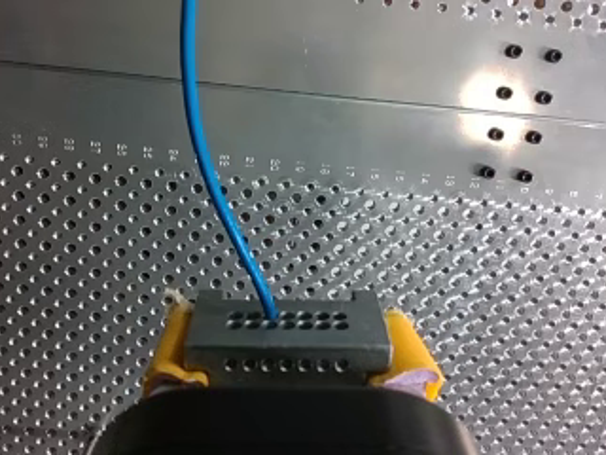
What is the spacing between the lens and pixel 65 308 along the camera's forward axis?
464 mm

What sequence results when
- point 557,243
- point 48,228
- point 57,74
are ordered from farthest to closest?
1. point 557,243
2. point 48,228
3. point 57,74

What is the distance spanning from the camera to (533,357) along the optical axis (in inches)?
19.85

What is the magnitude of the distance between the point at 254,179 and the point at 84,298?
0.566 feet

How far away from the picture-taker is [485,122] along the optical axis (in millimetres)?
444

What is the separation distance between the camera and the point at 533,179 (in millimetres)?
457

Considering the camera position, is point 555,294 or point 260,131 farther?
point 555,294

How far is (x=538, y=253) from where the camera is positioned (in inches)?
18.75

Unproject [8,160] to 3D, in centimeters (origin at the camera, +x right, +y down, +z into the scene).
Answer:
(-22.4, -5.1, 42.8)

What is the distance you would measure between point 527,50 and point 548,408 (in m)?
0.311

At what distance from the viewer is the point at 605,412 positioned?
1.721 feet

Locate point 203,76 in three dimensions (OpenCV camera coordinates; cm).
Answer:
(-7.3, -11.1, 42.2)

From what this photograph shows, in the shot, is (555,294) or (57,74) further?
(555,294)

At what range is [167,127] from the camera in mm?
430

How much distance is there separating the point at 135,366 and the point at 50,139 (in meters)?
0.201

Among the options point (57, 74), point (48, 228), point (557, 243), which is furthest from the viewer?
point (557, 243)

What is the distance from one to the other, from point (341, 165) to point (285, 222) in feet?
0.208

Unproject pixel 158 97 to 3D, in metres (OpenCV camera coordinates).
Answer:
(-0.108, -0.096, 0.424)

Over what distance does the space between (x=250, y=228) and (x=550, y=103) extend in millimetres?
246

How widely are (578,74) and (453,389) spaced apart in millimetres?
276

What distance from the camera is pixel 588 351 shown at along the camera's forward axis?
50.5 centimetres

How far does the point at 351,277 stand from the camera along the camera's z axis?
0.472 metres
